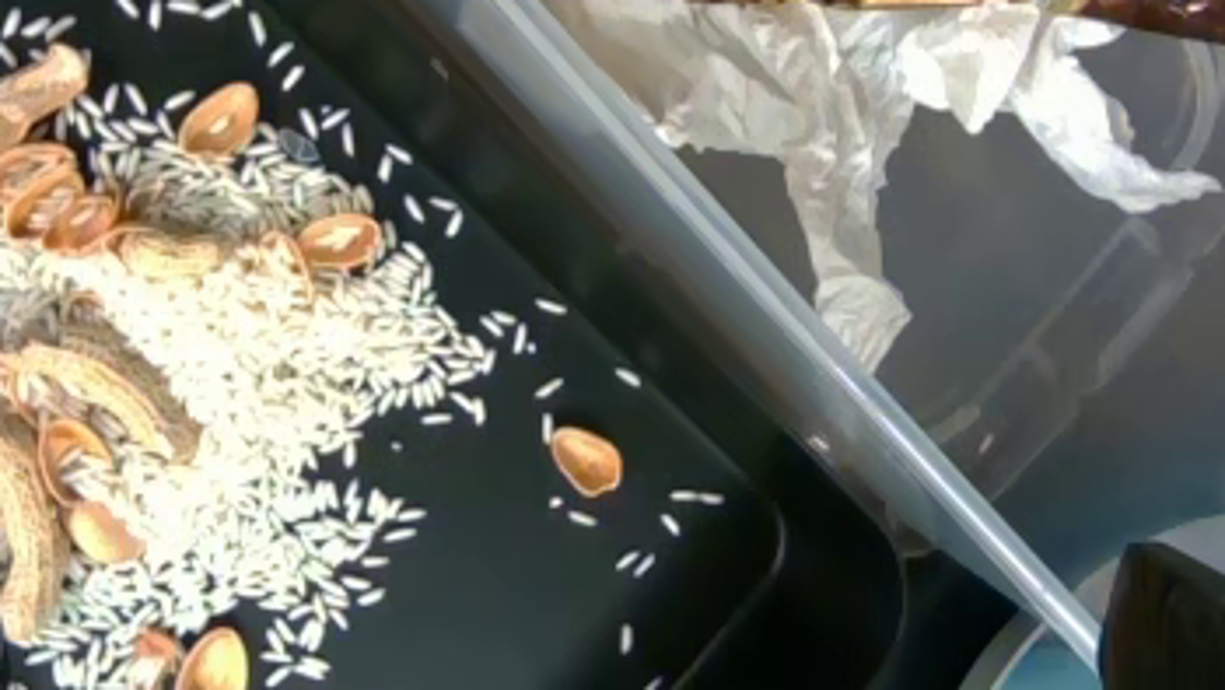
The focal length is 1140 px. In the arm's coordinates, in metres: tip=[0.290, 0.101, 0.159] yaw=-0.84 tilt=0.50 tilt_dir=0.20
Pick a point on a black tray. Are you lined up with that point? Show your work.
Black tray: pixel (484, 667)
Going straight down, the gripper lands at: (357, 337)
Offset right in the picture ≈ 0.031 m
Offset up in the picture ≈ -0.080 m
Picture right, in the arm's axes = (cos(yaw), sin(yaw)) = (cos(-0.84), sin(-0.84)) = (0.667, -0.745)
Picture up, in the arm's axes = (-sin(yaw), cos(yaw)) = (0.745, 0.667)
Move = offset right × picture right + offset up × picture up = 0.031 × (0.667, -0.745) + (-0.080) × (0.745, 0.667) = (-0.039, -0.076) m
Target = tip + move = (0.290, 0.101) + (-0.039, -0.076) = (0.251, 0.025) m
Length of the move = √((-0.039)² + (-0.076)²) = 0.085 m
Lined up (within 0.02 m)? 0.085 ≥ 0.02, so no
